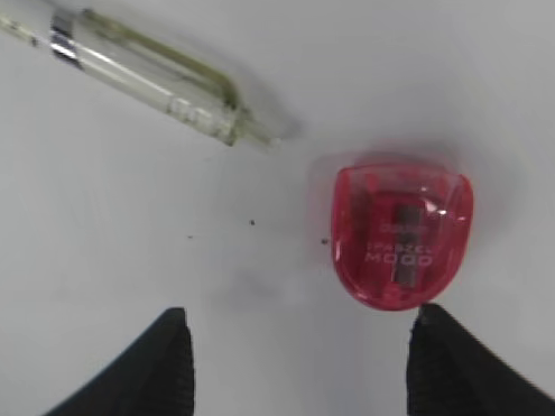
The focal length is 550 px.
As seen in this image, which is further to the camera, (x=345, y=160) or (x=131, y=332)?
(x=131, y=332)

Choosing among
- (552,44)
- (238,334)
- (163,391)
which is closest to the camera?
(163,391)

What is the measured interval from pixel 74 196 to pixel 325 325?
0.09 m

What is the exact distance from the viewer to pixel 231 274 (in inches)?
6.85

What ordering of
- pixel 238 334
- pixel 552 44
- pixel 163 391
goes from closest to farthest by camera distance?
pixel 163 391 → pixel 552 44 → pixel 238 334

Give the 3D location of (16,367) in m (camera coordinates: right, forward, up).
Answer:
(-0.089, 0.194, -0.054)

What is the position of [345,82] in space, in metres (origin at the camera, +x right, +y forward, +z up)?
(0.019, 0.149, 0.034)

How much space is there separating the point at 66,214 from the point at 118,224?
0.02m

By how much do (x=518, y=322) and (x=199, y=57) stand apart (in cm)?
12.7

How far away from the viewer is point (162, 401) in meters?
0.10

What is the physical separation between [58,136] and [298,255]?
78 mm

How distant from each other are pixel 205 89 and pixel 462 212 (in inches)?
2.99

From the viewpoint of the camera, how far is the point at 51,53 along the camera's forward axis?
0.14 meters

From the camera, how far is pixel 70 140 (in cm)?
16.1

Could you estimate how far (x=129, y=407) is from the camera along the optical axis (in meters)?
0.08

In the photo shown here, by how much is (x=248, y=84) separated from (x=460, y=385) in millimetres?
97

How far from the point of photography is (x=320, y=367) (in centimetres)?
18.5

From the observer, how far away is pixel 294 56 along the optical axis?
5.81 inches

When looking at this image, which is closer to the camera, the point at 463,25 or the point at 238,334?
the point at 463,25

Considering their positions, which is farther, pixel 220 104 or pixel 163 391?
pixel 220 104

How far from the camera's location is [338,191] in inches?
5.81

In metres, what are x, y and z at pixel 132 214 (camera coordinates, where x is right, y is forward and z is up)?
(-0.044, 0.169, -0.002)

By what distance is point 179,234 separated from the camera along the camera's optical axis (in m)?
0.17
